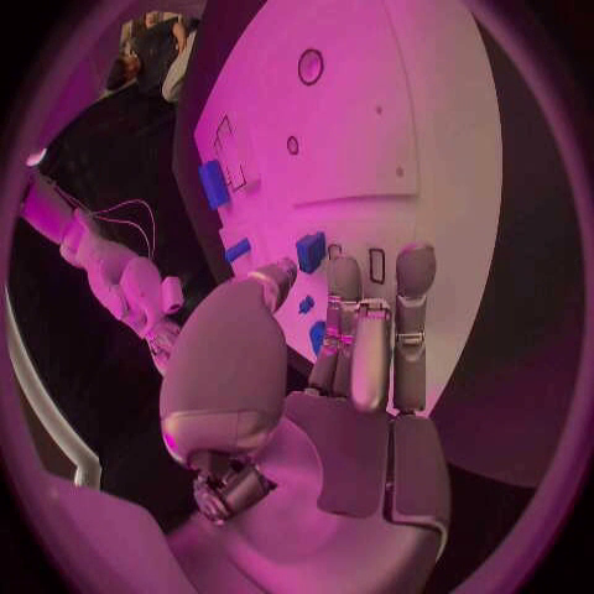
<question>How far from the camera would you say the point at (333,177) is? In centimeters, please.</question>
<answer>around 11.1 centimeters</answer>
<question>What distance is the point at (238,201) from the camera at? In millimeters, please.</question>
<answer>around 225 millimeters</answer>
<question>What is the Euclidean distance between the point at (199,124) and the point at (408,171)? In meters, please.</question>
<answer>around 0.318 meters</answer>
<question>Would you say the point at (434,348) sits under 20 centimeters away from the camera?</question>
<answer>yes</answer>
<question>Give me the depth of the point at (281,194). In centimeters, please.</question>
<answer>around 16.1 centimeters</answer>
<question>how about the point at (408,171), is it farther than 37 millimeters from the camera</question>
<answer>yes</answer>
